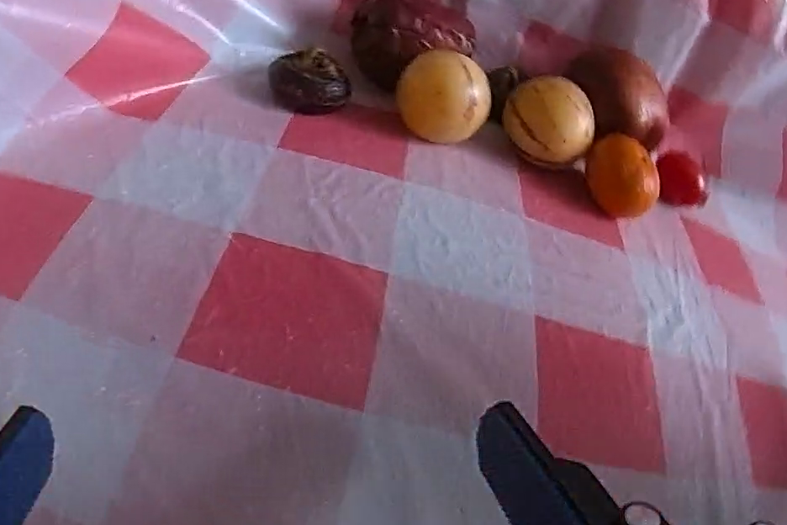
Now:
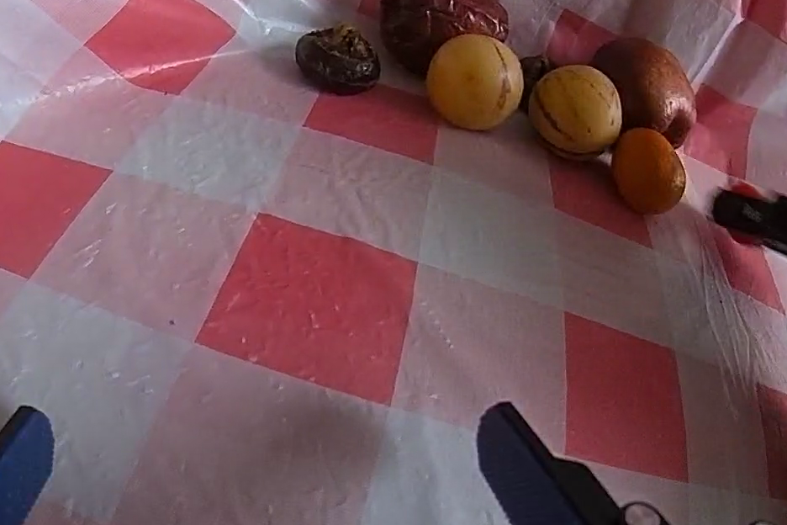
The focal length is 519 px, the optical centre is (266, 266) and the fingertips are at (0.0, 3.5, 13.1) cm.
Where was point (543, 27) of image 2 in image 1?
[511, 39]
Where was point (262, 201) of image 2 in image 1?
[238, 220]
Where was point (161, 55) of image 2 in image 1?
[139, 82]
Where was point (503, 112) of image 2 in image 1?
[471, 125]
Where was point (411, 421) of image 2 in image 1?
[385, 425]
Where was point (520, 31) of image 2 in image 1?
[488, 44]
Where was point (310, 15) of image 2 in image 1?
[282, 38]
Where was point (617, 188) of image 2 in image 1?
[590, 194]
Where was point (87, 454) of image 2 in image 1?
[78, 463]
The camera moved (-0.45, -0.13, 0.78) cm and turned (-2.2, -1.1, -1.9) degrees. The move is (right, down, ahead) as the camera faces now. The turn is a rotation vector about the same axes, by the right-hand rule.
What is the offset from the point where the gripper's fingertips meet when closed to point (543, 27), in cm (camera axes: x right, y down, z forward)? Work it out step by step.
Same point in image 1: (511, 39)
Lens distortion: too large to triangulate
Depth ≈ 24.4 cm
Right of the camera ≈ 15.9 cm
Down from the camera ≈ -13.7 cm
Offset = (right, down, depth) − fingertips = (15.9, -13.7, 24.4) − (0.0, 3.5, 13.1) = (15.9, -17.2, 11.3) cm
Between the fingers? no
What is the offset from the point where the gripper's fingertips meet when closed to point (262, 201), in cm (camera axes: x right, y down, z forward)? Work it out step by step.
Same point in image 1: (238, 220)
Lens distortion: small
Corrected for the turn = (238, 220) rotated by (2.2, 1.1, 1.9) degrees = (250, 199)
Parallax in x = 250 − 262 = -12 px
Pixels from centre = 250 − 266 = -16 px
Depth = (focal length × move right − pixels from centre × move ahead) / parallax = (519 × (-0.45) − (-16) × 0.78) / (-12) = (-233.55 − (-12.48)) / (-12) = -221.07 / (-12) = 18.4 cm
Right of the camera = (x − centre x) × depth / focal length = (262 − 266) × 18.4 / 519 = -0.1 cm
Down from the camera = (y − centre y) × depth / focal length = (201 − 266) × 18.4 / 519 = -2.3 cm
Offset = (right, down, depth) − fingertips = (-0.1, -2.3, 18.4) − (0.0, 3.5, 13.1) = (-0.1, -5.8, 5.3) cm
Between the fingers? no
